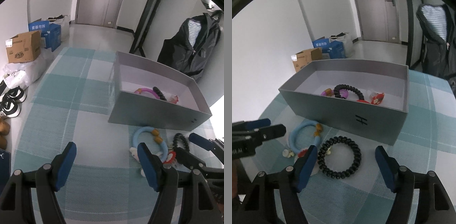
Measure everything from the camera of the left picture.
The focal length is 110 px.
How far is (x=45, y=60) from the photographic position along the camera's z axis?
2.256 ft

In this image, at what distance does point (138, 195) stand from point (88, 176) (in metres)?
0.066

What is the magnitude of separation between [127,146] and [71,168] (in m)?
0.076

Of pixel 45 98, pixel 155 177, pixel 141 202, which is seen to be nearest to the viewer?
pixel 155 177

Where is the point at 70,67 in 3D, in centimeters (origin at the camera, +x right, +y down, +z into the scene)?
(-8.1, -9.0, 19.6)

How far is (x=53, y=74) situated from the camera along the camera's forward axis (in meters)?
0.175

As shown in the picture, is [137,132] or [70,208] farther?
[137,132]

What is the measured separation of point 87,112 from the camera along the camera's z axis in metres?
0.151

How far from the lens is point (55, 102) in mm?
146

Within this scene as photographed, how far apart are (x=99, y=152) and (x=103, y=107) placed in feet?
0.217

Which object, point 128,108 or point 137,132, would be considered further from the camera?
point 137,132

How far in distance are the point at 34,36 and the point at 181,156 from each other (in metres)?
0.919

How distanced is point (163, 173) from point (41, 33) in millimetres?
1200

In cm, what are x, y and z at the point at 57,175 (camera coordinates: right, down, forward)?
(-3.7, 4.3, 5.9)

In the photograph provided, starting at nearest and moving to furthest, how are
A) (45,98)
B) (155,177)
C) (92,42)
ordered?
(155,177) < (45,98) < (92,42)

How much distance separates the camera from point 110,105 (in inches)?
5.93

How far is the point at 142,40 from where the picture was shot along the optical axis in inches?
46.60

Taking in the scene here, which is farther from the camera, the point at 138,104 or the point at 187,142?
the point at 187,142

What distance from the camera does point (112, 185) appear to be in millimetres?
106

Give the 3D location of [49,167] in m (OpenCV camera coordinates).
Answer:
(-0.045, 0.040, 0.063)

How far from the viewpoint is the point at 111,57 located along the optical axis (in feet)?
0.824

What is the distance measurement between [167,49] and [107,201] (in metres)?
0.592

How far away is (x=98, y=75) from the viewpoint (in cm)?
20.0
